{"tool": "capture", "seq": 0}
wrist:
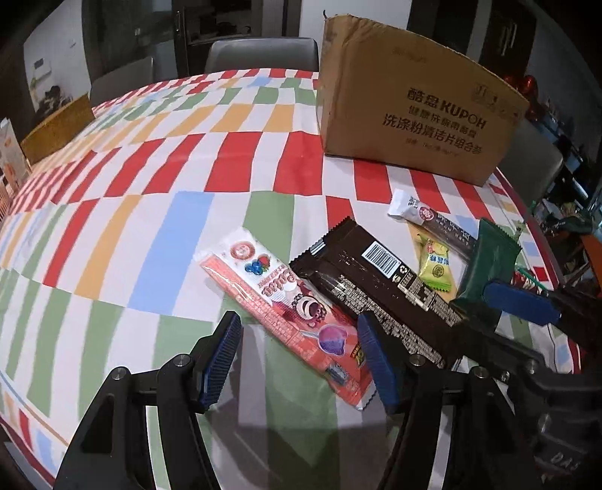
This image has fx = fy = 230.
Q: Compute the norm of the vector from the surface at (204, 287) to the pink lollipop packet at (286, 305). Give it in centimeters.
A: 5.6
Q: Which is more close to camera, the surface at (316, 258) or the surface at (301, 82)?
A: surface at (316, 258)
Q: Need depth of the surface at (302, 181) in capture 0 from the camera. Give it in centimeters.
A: 20.1
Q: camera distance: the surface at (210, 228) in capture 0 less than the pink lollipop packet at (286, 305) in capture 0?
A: no
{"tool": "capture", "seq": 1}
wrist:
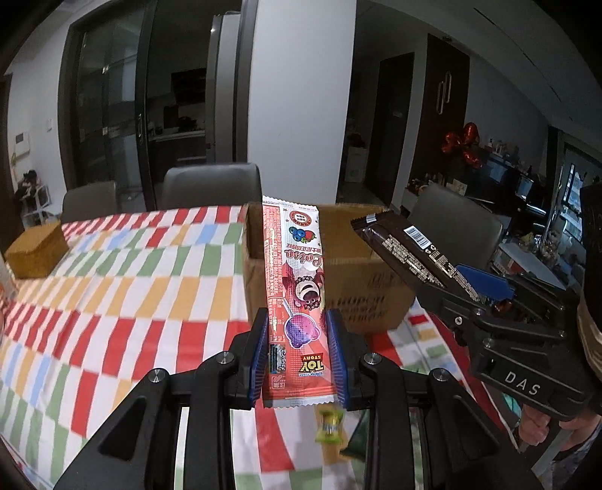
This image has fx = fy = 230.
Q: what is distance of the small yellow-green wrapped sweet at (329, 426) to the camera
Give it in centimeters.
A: 20.8
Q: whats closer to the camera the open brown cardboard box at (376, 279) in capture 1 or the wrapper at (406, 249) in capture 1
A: wrapper
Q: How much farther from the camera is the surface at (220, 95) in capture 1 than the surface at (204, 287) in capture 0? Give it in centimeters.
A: 104.8
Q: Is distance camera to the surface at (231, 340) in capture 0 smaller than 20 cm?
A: yes
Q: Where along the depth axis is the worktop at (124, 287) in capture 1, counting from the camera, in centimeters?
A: 36.8
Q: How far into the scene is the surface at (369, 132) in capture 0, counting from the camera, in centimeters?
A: 19.7
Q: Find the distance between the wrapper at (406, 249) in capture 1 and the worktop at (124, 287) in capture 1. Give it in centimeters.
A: 48.3
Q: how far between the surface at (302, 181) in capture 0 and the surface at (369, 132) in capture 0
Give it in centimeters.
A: 8.6
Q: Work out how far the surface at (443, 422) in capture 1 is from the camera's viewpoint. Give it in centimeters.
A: 4.5
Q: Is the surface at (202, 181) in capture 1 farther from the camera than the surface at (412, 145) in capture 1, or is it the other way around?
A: surface at (412, 145) in capture 1
